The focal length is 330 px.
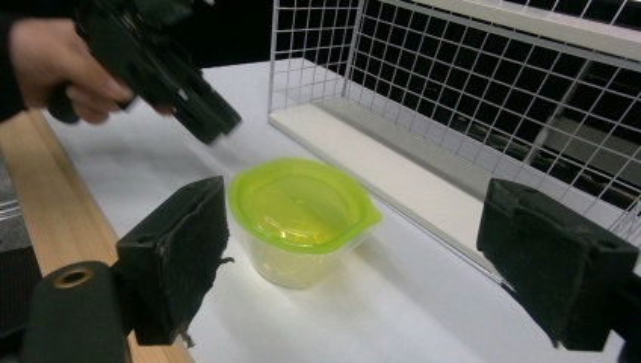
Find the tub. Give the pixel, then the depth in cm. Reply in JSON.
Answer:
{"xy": [298, 204], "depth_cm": 26.5}

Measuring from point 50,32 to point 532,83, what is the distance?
58.9 cm

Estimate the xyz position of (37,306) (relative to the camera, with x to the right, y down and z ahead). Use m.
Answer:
(-0.044, 0.019, 0.050)

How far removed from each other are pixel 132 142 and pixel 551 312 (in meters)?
0.41

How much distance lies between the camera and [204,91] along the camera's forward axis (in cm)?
28.9

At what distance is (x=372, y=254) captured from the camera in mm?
291

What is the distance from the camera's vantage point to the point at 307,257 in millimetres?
209

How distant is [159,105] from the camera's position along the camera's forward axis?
0.800ft

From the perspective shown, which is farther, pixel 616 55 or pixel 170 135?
pixel 170 135

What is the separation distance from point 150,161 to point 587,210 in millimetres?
507

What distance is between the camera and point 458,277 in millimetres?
285

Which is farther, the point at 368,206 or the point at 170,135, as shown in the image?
the point at 170,135

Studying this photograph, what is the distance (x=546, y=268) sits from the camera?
2.75 inches

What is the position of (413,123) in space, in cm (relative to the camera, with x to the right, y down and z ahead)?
(14.8, -9.2, 52.1)

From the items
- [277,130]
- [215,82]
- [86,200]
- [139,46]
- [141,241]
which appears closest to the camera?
[141,241]

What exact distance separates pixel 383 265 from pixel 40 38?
0.32 metres

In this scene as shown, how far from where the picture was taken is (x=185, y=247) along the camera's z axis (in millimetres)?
68

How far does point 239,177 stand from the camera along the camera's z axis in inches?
9.74
